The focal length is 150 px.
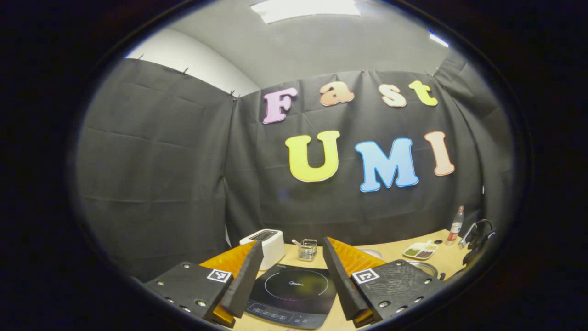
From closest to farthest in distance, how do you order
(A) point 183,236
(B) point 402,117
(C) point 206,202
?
(A) point 183,236, (B) point 402,117, (C) point 206,202

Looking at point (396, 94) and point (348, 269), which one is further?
point (396, 94)

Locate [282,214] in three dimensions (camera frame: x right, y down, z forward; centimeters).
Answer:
(-7.7, 34.0, 91.0)

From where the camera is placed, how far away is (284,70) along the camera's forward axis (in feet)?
7.21

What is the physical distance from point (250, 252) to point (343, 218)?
78.9cm

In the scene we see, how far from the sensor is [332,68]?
6.624ft

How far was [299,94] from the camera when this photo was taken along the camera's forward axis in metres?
1.06

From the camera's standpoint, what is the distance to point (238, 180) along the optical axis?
1034 mm

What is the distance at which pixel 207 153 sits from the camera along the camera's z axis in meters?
0.98

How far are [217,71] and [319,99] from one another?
6.121 ft

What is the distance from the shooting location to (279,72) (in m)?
2.25

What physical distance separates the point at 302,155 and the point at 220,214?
768 mm

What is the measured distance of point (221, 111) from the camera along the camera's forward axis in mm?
1171

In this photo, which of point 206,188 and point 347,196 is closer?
point 347,196

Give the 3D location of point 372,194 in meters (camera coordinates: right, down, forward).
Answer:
(0.452, 0.170, 0.754)

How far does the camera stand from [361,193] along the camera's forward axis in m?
0.78

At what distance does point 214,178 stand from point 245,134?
0.47 m
